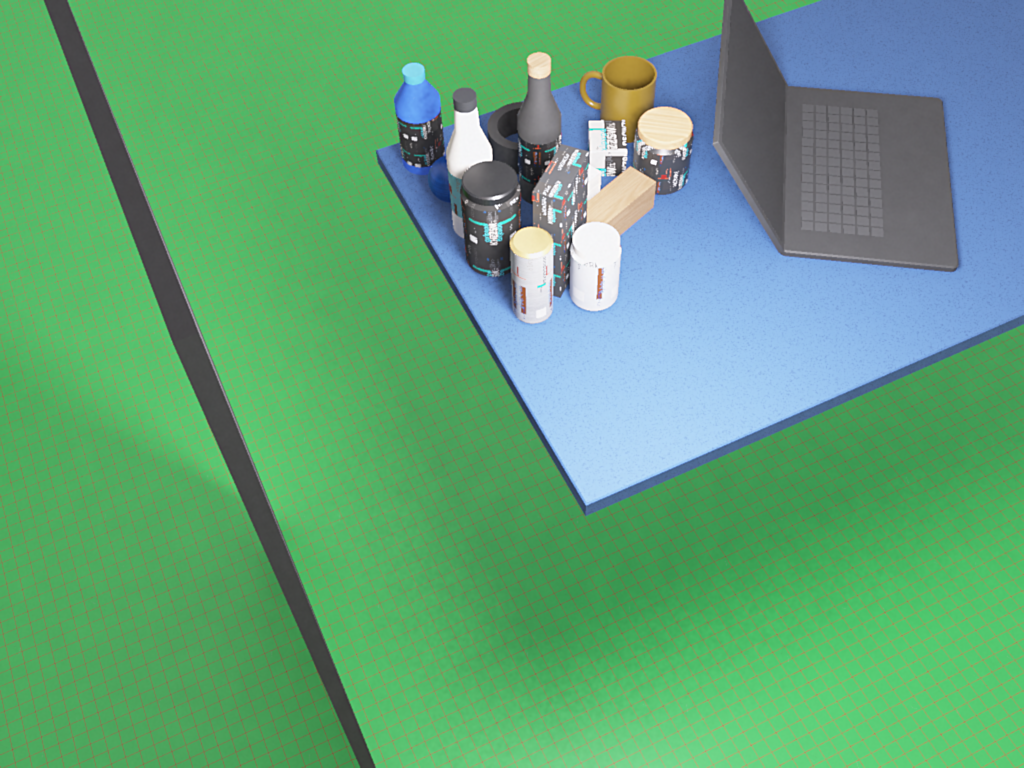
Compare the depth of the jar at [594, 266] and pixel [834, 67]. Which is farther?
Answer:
Pixel [834, 67] is more distant.
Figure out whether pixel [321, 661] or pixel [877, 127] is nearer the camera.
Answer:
It's pixel [321, 661].
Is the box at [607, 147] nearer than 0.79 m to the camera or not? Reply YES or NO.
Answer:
NO
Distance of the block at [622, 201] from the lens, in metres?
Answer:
The depth is 1.54 m.
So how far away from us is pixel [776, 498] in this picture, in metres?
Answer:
Depth: 2.33 m.
